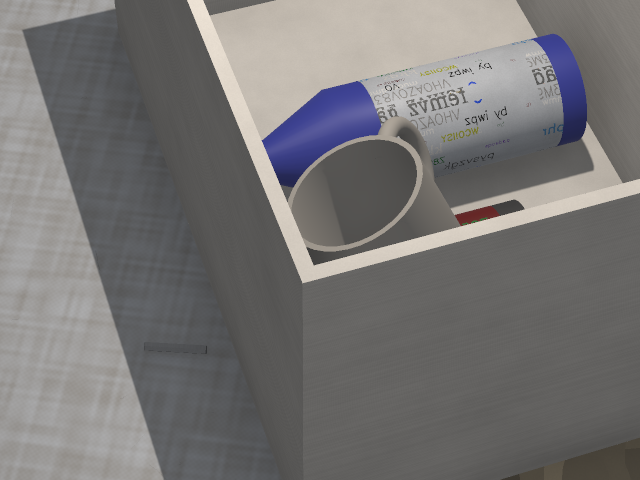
closer: the spot at pixel 626,338 or the bottle at pixel 448,109: spot at pixel 626,338
line length the bottle at pixel 448,109 to the spot at pixel 489,293 (cm): 24
farther-by the spot at pixel 542,42 vs the spot at pixel 414,249 (cm): 29
the spot at pixel 489,293 z-depth (cm): 70
depth of the spot at pixel 184,86 (cm): 82
more distant of the spot at pixel 423,198 / the spot at pixel 558,3: spot at pixel 558,3
the spot at pixel 414,249 to the spot at pixel 423,198 straight line (cm): 12
the spot at pixel 184,86 → the spot at pixel 558,3 length (cm): 28
